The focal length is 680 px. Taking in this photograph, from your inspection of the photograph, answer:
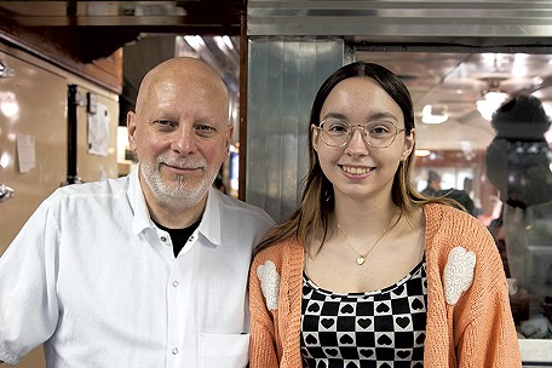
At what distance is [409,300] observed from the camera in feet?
5.69

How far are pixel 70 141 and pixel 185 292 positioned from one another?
2.23 m

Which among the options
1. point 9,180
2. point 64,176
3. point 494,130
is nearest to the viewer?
point 494,130

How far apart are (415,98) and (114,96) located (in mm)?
2465

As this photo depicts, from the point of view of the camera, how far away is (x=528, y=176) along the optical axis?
256 centimetres

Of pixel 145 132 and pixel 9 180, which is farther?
pixel 9 180

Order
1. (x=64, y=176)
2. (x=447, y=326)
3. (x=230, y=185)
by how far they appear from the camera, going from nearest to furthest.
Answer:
(x=447, y=326)
(x=64, y=176)
(x=230, y=185)

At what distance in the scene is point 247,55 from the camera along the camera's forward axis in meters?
2.44

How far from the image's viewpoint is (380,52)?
253 cm

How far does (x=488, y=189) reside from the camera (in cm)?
259

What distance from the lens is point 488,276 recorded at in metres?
1.72

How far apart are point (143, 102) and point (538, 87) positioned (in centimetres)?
150

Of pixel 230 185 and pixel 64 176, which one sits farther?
pixel 230 185

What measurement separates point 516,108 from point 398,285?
45.1 inches

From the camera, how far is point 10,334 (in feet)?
5.83

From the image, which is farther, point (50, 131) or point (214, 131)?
point (50, 131)

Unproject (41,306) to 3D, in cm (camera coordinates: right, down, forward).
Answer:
(-64, 34, 184)

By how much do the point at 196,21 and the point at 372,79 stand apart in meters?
1.14

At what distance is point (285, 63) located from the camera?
2.42 metres

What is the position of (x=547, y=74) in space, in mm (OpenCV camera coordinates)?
(1014, -407, 2548)

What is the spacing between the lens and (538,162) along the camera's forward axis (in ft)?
8.39

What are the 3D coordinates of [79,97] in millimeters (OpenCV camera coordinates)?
(-1110, -486, 3880)

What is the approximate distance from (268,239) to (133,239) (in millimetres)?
392
